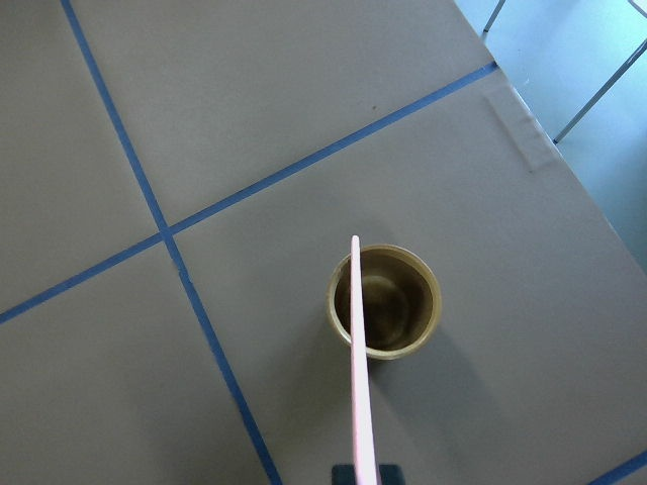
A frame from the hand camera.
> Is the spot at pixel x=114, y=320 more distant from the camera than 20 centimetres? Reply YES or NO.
YES
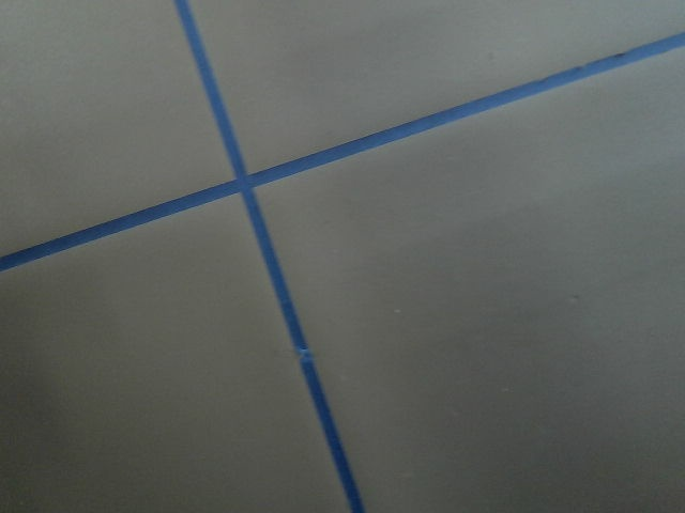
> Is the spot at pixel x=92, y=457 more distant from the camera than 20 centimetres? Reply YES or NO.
YES
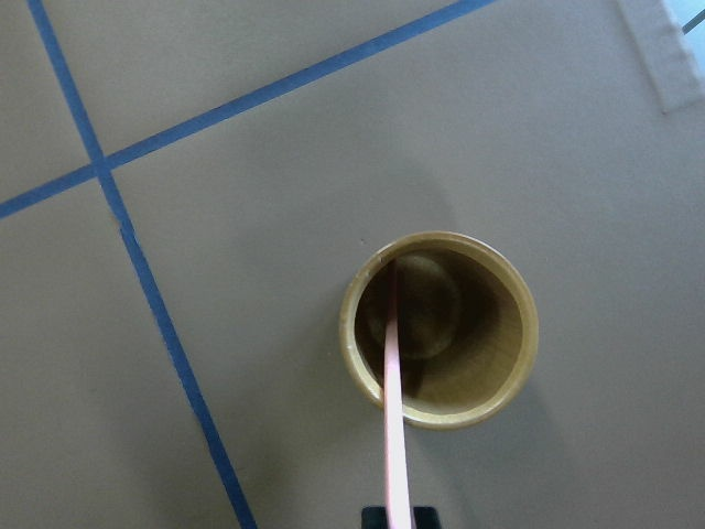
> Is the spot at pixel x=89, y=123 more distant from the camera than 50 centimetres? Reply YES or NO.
NO
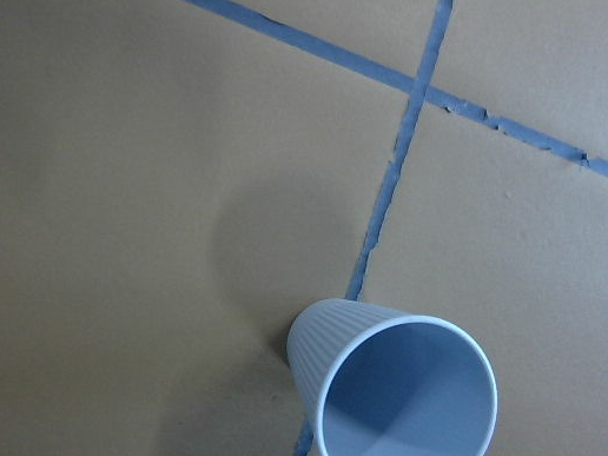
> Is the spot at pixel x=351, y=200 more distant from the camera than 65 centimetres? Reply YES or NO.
NO
